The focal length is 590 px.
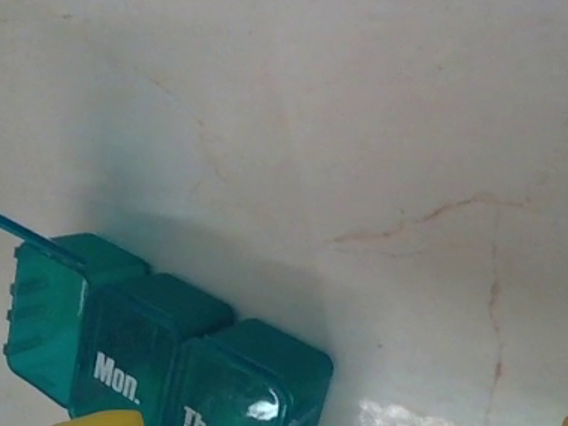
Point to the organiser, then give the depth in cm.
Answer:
(168,381), 13.1 cm

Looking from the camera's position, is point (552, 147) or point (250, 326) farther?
point (250, 326)

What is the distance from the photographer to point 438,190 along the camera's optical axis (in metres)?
0.116

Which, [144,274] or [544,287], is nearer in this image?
[544,287]

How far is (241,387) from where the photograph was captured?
121 millimetres

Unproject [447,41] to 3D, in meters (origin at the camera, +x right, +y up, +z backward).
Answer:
(0.032, 0.033, -0.112)

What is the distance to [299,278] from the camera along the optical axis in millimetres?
136

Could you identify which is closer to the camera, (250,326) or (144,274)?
(250,326)

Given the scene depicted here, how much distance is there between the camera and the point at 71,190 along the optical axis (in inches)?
6.86

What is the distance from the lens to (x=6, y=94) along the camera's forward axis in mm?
185

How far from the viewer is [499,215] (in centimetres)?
11.0

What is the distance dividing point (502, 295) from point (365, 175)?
3.8 cm

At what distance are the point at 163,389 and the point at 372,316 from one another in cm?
4.9

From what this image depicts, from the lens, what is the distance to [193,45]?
0.145 metres

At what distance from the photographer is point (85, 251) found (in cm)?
15.4

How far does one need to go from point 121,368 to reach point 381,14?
97 mm

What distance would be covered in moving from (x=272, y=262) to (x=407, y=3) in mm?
64

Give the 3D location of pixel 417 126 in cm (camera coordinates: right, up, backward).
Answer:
(2.7, 1.8, -11.7)
